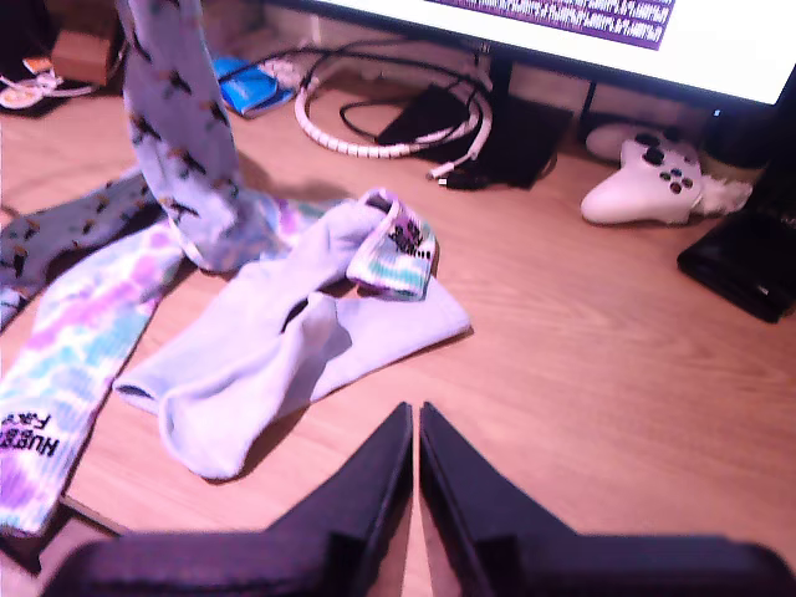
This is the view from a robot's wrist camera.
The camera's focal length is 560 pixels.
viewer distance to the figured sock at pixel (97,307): 0.41 metres
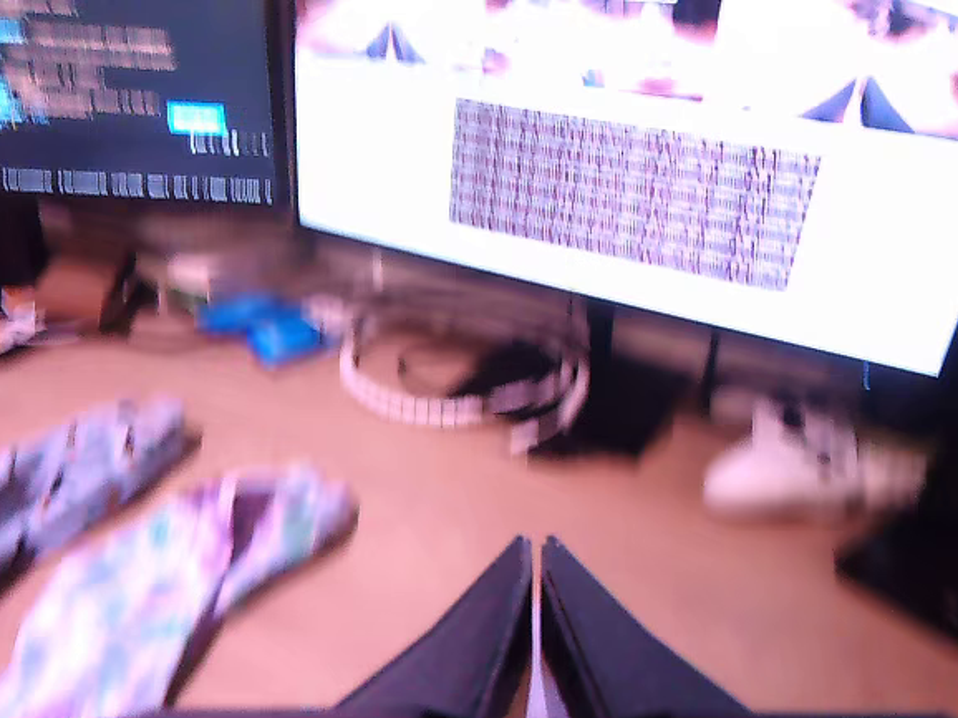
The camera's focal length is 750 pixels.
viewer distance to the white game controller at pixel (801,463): 0.52 metres
